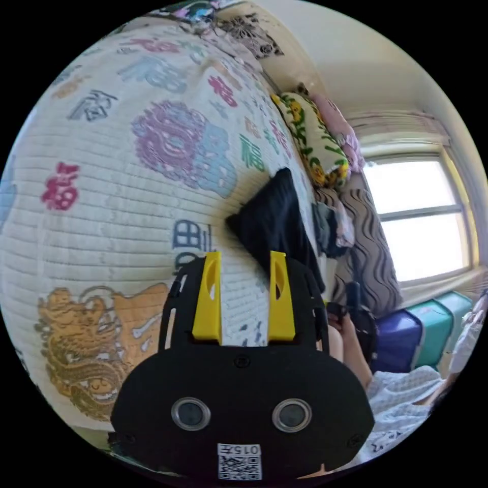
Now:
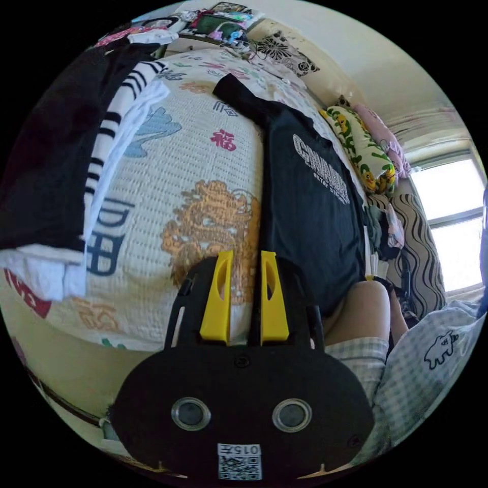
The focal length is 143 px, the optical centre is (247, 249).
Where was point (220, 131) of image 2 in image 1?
[56, 171]
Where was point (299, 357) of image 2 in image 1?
on the gripper
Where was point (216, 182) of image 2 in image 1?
[51, 289]
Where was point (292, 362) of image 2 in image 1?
on the gripper
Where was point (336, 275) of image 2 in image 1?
hidden
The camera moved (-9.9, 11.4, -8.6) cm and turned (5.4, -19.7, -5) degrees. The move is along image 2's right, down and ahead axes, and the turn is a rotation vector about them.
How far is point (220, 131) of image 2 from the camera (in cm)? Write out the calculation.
Match in image 1: (56, 171)
Lens distortion: too large to triangulate
Depth ≈ 18.3 cm
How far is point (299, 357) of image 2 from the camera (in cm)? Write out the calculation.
Match in image 1: it moves with the camera, so can't triangulate
Depth ≈ 4.6 cm
